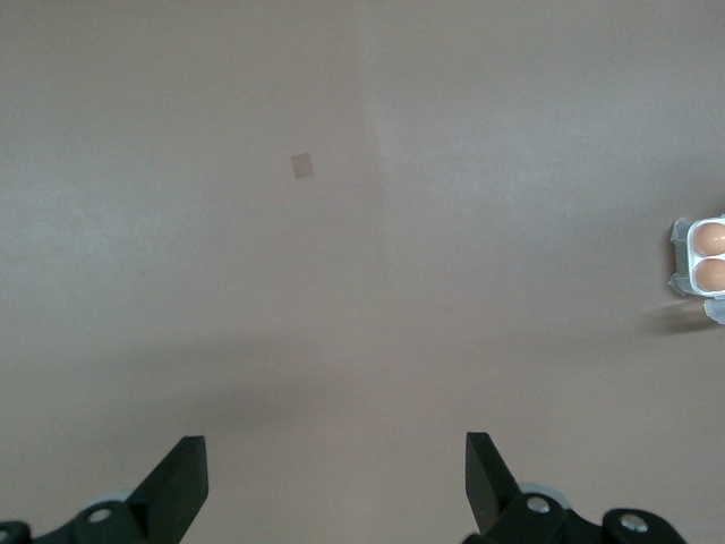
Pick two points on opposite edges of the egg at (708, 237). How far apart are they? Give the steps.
Real size ≈ 4.1 cm
Opposite edges: (708, 222), (708, 255)
Apparent size = 255 - 222 = 33 px
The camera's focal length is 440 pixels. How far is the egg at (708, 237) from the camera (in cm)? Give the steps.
Distance from the camera = focal length * real size / apparent size = 440 * 4.1 / 33 = 54.7 cm
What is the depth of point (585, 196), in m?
0.574
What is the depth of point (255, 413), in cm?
58.5
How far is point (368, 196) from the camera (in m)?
0.568
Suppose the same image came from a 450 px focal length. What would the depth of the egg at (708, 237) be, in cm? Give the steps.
Distance from the camera = focal length * real size / apparent size = 450 * 4.1 / 33 = 55.9 cm
